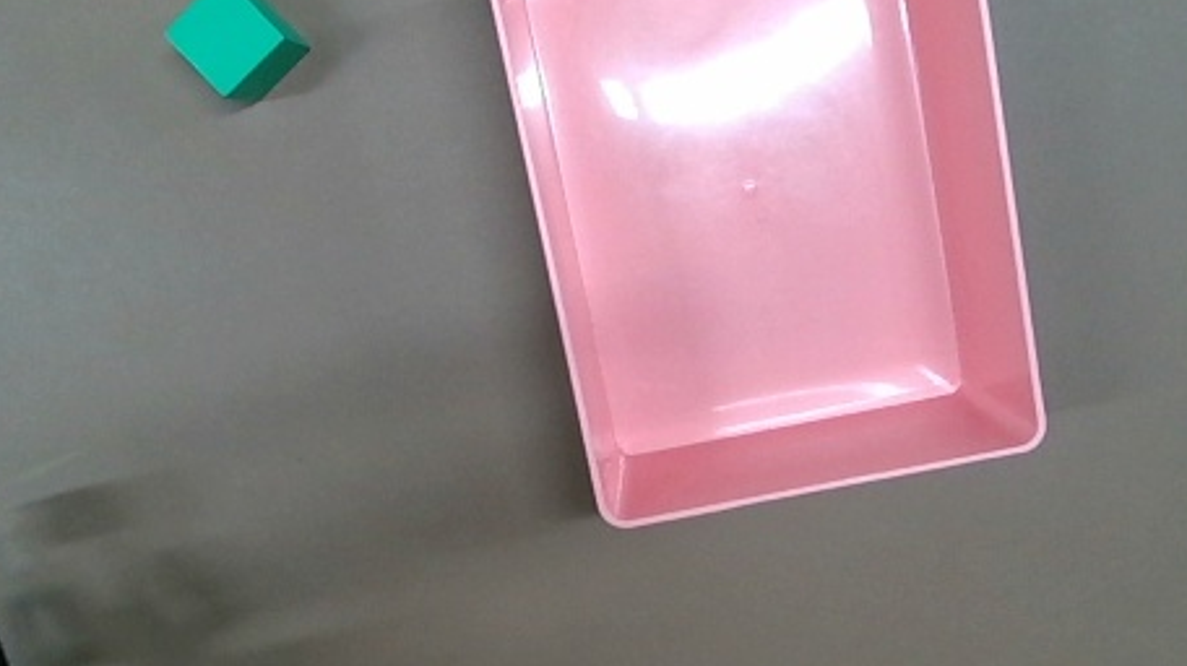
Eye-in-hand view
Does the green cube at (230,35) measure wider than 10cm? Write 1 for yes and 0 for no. 0
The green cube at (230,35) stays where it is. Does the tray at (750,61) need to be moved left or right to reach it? left
